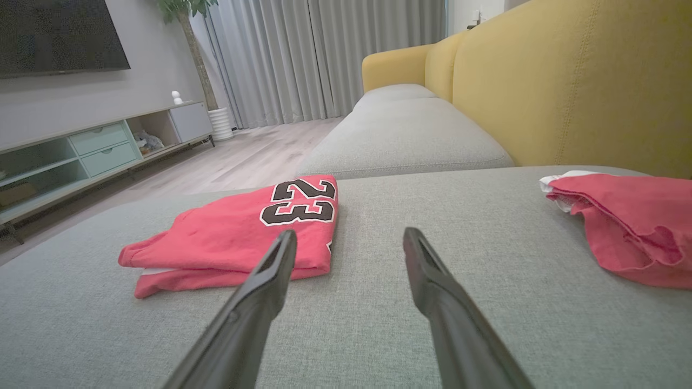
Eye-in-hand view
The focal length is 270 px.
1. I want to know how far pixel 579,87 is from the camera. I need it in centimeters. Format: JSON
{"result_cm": 47.3}
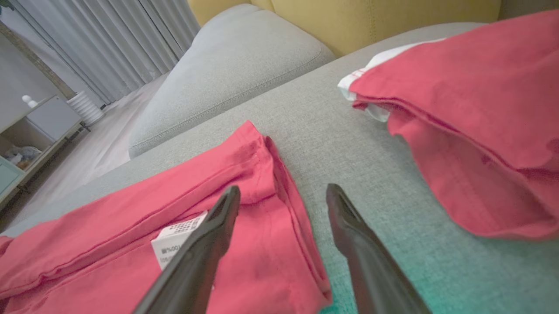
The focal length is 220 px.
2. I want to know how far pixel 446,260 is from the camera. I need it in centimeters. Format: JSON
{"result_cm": 9.2}
